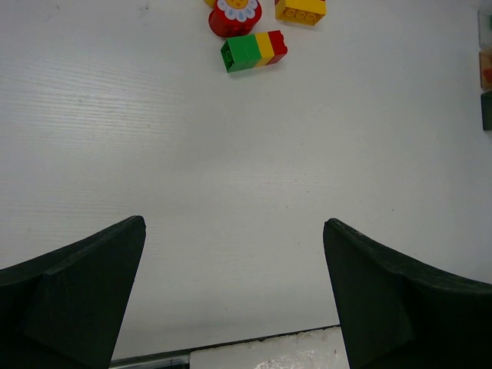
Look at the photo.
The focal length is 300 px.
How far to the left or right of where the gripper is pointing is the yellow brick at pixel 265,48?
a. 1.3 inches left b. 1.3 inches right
b. 1.3 inches right
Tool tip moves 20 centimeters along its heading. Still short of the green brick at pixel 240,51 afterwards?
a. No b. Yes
b. Yes
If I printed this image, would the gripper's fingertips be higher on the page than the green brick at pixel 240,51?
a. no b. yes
a. no
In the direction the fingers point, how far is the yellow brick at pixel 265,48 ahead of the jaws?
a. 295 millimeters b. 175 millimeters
a. 295 millimeters
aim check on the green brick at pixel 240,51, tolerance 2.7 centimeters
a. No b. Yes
a. No
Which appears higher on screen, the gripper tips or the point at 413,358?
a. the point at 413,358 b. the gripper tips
b. the gripper tips
